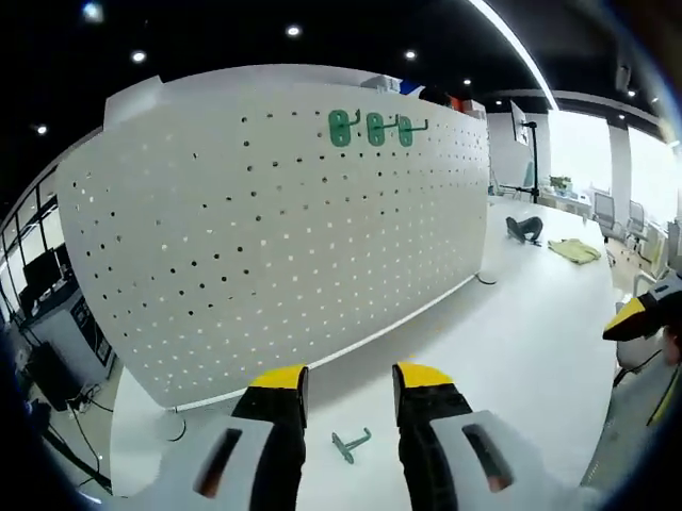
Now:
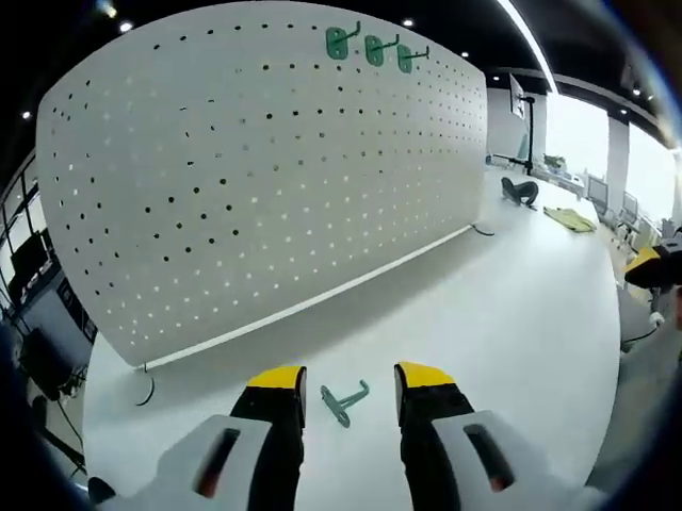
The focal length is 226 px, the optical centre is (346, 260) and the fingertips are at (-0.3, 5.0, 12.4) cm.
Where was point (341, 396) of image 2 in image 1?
[347, 440]
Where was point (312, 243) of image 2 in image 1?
[323, 300]
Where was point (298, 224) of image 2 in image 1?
[309, 285]
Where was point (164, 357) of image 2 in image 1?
[194, 402]
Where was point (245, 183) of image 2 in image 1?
[260, 251]
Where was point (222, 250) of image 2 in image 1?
[241, 307]
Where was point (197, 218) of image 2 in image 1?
[218, 280]
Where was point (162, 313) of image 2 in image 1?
[186, 356]
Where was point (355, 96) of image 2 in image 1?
[359, 180]
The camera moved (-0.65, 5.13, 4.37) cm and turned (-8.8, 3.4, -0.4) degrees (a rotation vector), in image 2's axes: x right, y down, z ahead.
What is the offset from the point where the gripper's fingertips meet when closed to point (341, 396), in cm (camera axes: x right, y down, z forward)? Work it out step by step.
Match in image 1: (347, 440)
Lens distortion: too large to triangulate
Depth by eye ≈ 18.3 cm
Right of the camera ≈ -0.4 cm
Down from the camera ≈ 12.6 cm
Offset = (right, down, depth) - fingertips = (-0.4, 12.6, 18.3) - (-0.3, 5.0, 12.4) = (-0.1, 7.6, 5.9) cm
Between the fingers? no
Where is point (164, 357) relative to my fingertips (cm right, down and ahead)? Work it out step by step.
Match in image 1: (194, 402)
Lens distortion: too large to triangulate
Depth by eye ≈ 19.7 cm
Right of the camera ≈ -23.1 cm
Down from the camera ≈ 12.3 cm
Offset = (right, down, depth) - fingertips = (-23.1, 12.3, 19.7) - (-0.3, 5.0, 12.4) = (-22.8, 7.3, 7.3) cm
Between the fingers? no
